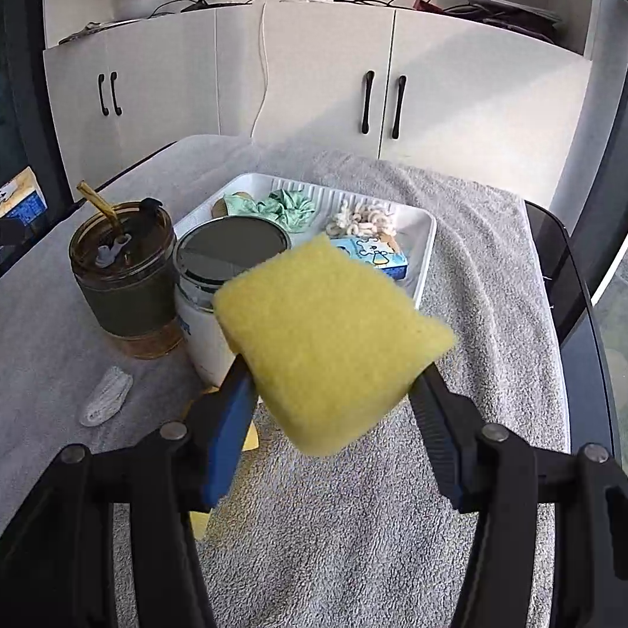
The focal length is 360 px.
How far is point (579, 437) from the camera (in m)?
0.24
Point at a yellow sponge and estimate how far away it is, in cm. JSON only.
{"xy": [332, 340], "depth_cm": 10.4}
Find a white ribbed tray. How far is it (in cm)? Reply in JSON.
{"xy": [414, 223], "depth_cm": 44.1}
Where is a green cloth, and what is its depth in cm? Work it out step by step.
Pixel: (290, 210)
Endpoints: (226, 206), (315, 213)
Apparent size = √((315 − 226)² + (213 − 206)²) = 89 px
Physical size ≈ 10.4 cm
Depth = focal length × physical size / apparent size = 360 × 10.4 / 89 = 42.1 cm
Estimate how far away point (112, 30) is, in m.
0.66
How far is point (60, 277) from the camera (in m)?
0.35
